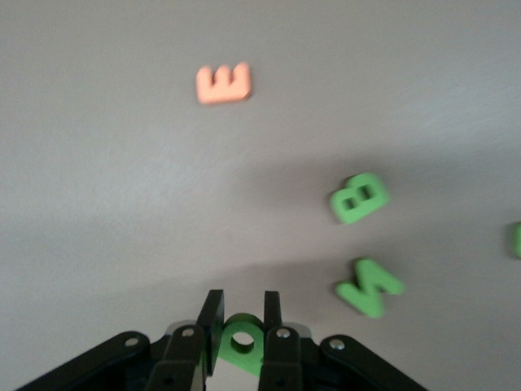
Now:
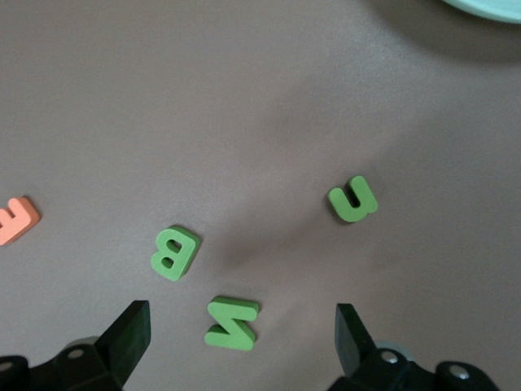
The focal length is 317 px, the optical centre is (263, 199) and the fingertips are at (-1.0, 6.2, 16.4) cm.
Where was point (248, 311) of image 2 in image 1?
[390, 284]
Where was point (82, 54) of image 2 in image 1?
out of view
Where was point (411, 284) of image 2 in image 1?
out of view
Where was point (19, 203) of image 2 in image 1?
[244, 71]
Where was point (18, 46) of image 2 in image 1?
out of view
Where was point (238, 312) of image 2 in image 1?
[382, 281]
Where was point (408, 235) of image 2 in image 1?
out of view
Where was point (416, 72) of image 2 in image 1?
out of view
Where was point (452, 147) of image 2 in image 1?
out of view
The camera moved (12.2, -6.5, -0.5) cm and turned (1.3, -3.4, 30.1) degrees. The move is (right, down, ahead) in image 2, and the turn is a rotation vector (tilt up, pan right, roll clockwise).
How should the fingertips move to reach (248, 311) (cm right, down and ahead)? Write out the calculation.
Same point in image 1: (390, 284)
Lens distortion: small
With the camera's turn undone = (390, 284) rotated by (-1.3, 3.4, -30.1) degrees = (441, 211)
Parallax in x = 441 − 248 = 193 px
Pixels from centre = 441 − 263 = 178 px
Depth = (focal length × move right − pixels from centre × move ahead) / parallax = (317 × 12.2 − 178 × (-0.5)) / 193 = (3867.4 − (-89)) / 193 = 3956.4 / 193 = 20.5 cm
Right of the camera = (x − centre x) × depth / focal length = (248 − 263) × 20.5 / 317 = -1.0 cm
Down from the camera = (y − centre y) × depth / focal length = (311 − 199) × 20.5 / 317 = 7.2 cm
From the fingertips = (right, down, depth) − fingertips = (-1.0, 7.2, 20.5) − (-1.0, 6.2, 16.4) = (0.0, 1.0, 4.1) cm
Between the fingers? no
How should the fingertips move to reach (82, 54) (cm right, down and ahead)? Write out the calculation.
Same point in image 1: out of view, so can't triangulate
Estimated depth ≈ 20.0 cm
Right of the camera ≈ -11.5 cm
Down from the camera ≈ -9.3 cm
From the fingertips = (right, down, depth) − fingertips = (-11.5, -9.3, 20.0) − (-1.0, 6.2, 16.4) = (-10.5, -15.5, 3.6) cm
Between the fingers? no
